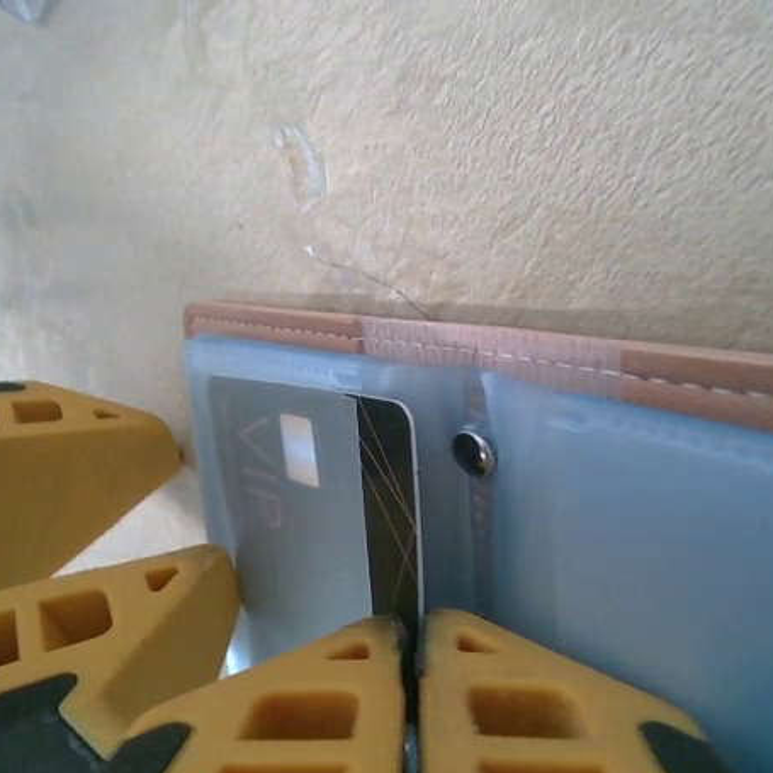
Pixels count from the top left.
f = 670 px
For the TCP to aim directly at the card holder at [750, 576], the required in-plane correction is 0.033 meters to the right and 0.028 meters up.
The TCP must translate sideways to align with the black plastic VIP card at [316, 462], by 0.016 meters to the left.
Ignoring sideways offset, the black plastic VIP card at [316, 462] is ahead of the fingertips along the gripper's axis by 0.022 meters.
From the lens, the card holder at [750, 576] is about 0.065 meters away.
